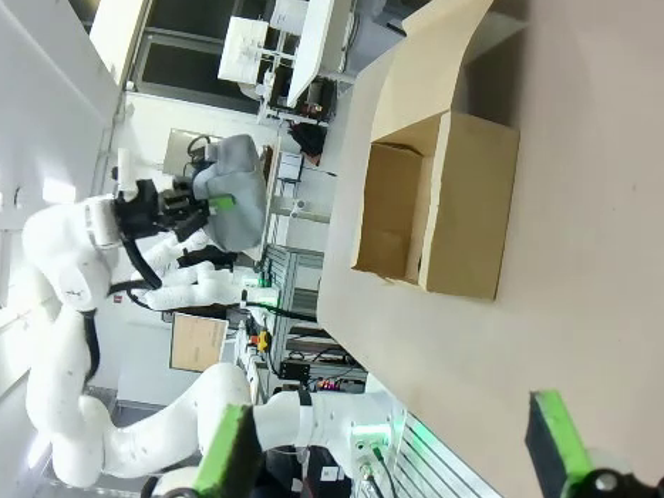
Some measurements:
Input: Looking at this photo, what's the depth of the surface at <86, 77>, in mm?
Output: 4288 mm
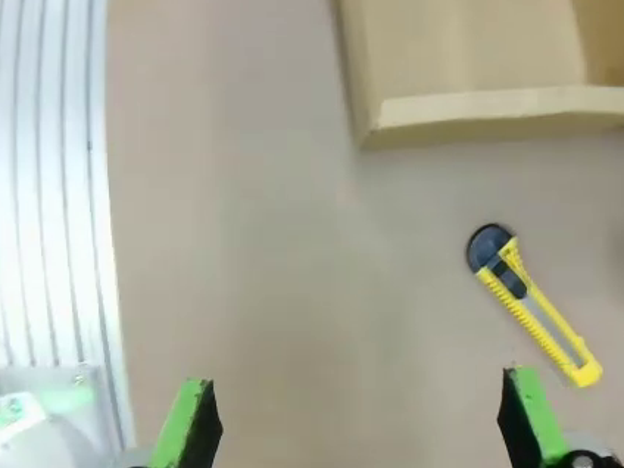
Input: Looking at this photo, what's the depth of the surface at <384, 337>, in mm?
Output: 358 mm
